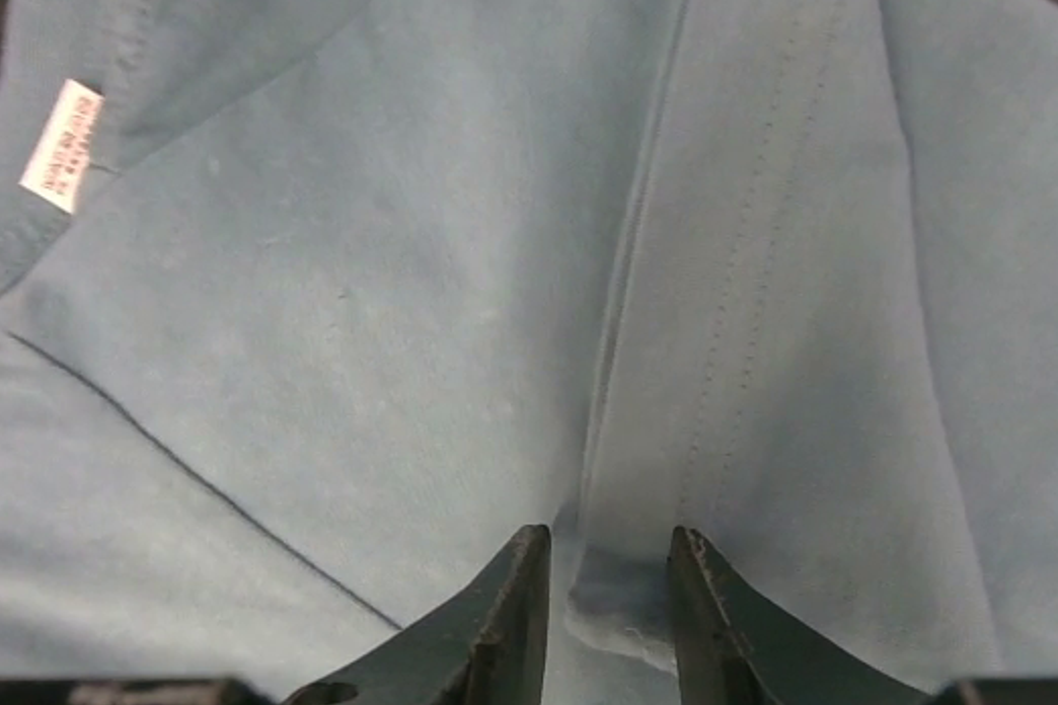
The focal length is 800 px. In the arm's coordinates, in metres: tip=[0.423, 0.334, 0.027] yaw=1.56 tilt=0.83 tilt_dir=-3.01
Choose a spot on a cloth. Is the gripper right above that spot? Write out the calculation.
Cloth: at (840, 262)
Going straight down, the gripper lands at: (607, 546)
Error right in the picture ≈ 0.041 m
Error up in the picture ≈ 0.051 m
Picture right, in the arm's axes = (cos(yaw), sin(yaw)) = (cos(1.56), sin(1.56)) = (0.011, 1.000)
Picture up, in the arm's axes = (-sin(yaw), cos(yaw)) = (-1.000, 0.011)
Move = error right · picture right + error up · picture up = 0.041 · (0.011, 1.000) + 0.051 · (-1.000, 0.011) = (-0.051, 0.042) m
Goal = tip + move = (0.423, 0.334) + (-0.051, 0.042) = (0.372, 0.376) m
Length of the move = √((-0.051)² + 0.042²) = 0.066 m
Lined up (within 0.02 m)? 0.066 ≥ 0.02, so no
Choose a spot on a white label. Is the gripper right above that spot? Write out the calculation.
White label: at (61, 157)
Going straight down, the gripper lands at: (607, 546)
Error right in the picture ≈ -0.119 m
Error up in the picture ≈ 0.082 m
Picture right, in the arm's axes = (cos(yaw), sin(yaw)) = (cos(1.56), sin(1.56)) = (0.011, 1.000)
Picture up, in the arm's axes = (-sin(yaw), cos(yaw)) = (-1.000, 0.011)
Move = error right · picture right + error up · picture up = -0.119 · (0.011, 1.000) + 0.082 · (-1.000, 0.011) = (-0.083, -0.118) m
Goal = tip + move = (0.423, 0.334) + (-0.083, -0.118) = (0.340, 0.216) m
Length of the move = √((-0.083)² + (-0.118)²) = 0.144 m
Lined up (within 0.02 m)? 0.144 ≥ 0.02, so no
